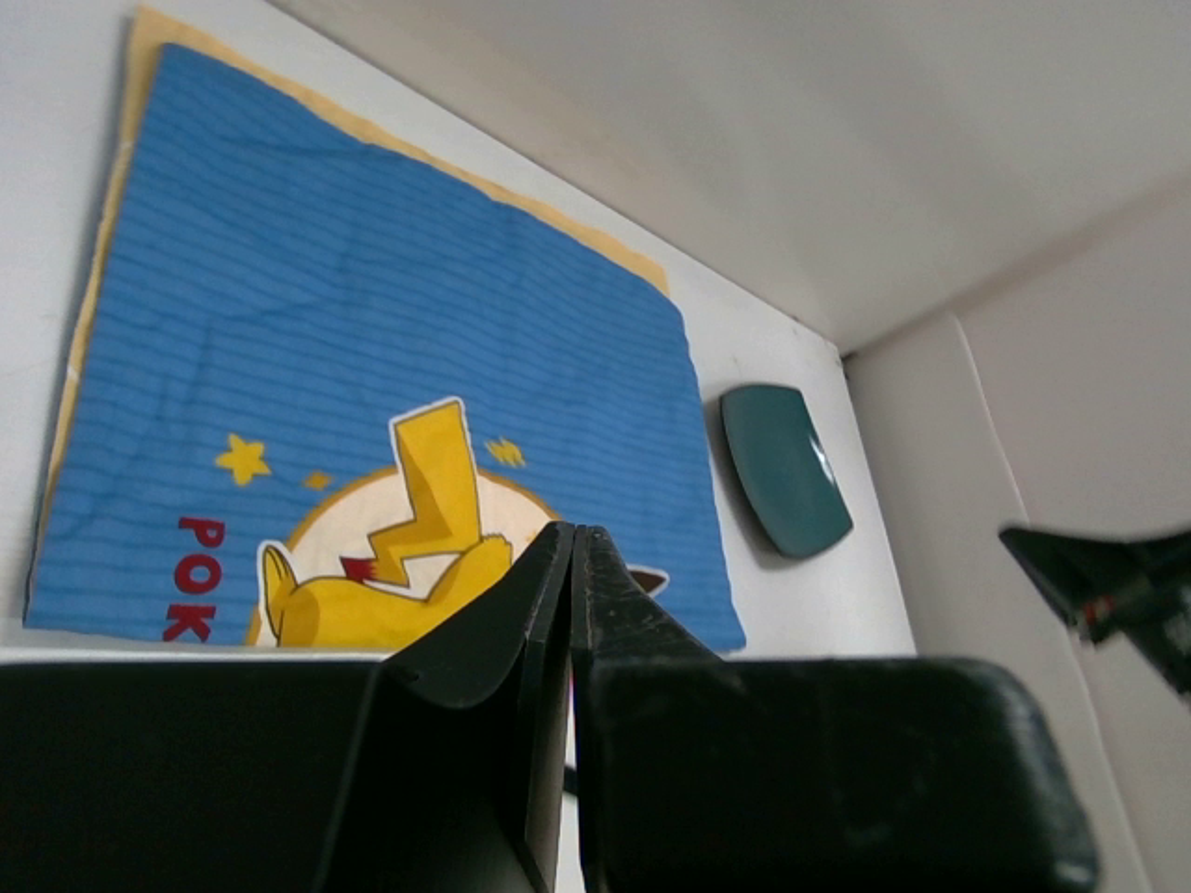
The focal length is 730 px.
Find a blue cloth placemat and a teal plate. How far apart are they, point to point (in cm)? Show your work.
Blue cloth placemat: at (337, 330), depth ≈ 44.7 cm
Teal plate: at (778, 456), depth ≈ 75.5 cm
Offset in the image plane ≈ 35.5 cm
Depth offset = 75.5 − 44.7 = 30.8 cm
Distance = √(offset in the image plane² + depth offset²) = √(35.5² + 30.8²) = 47.0 cm
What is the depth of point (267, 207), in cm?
43.6
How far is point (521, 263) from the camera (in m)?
0.576
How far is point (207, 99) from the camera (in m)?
0.426
